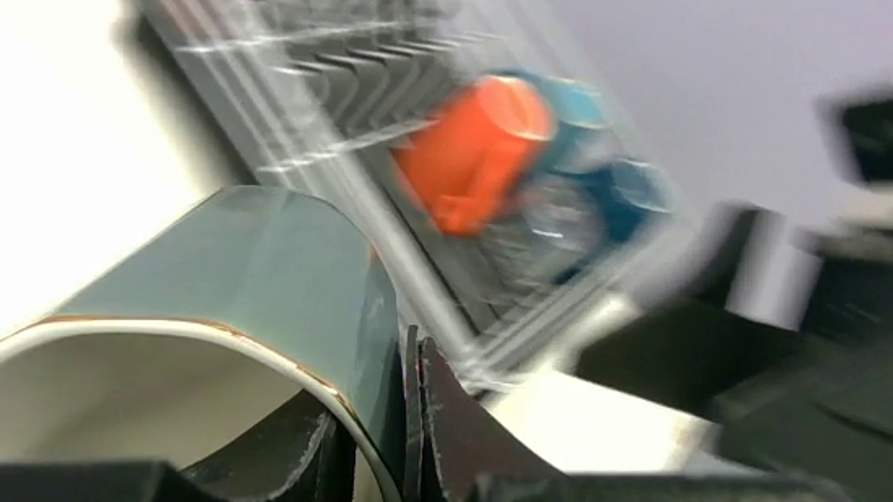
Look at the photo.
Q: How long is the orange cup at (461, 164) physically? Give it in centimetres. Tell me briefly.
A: The true length of the orange cup at (461, 164), not its pixel size, is 13 centimeters.
